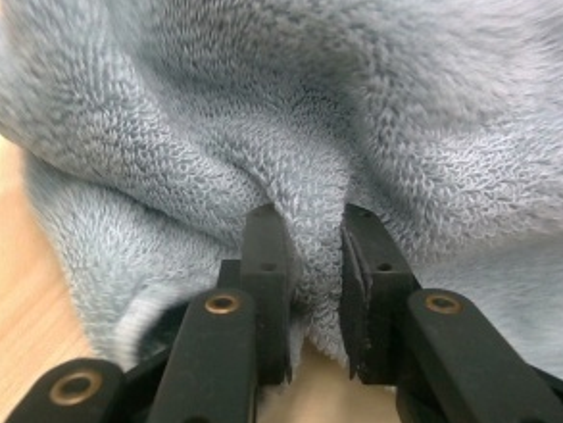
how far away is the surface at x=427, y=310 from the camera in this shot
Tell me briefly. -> About 7.1 cm from the camera.
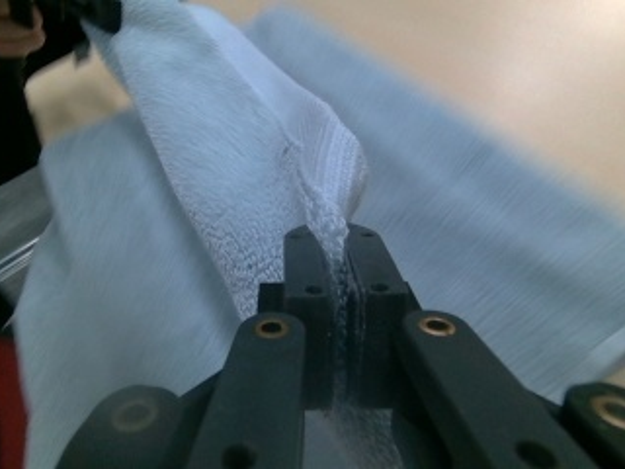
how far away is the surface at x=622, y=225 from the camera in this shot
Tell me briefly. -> About 20.6 cm from the camera.
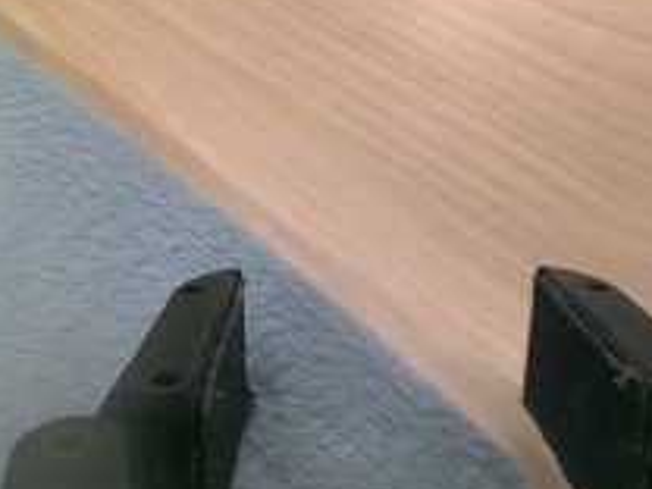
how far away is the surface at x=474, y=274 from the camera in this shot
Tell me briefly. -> About 14.1 cm from the camera.
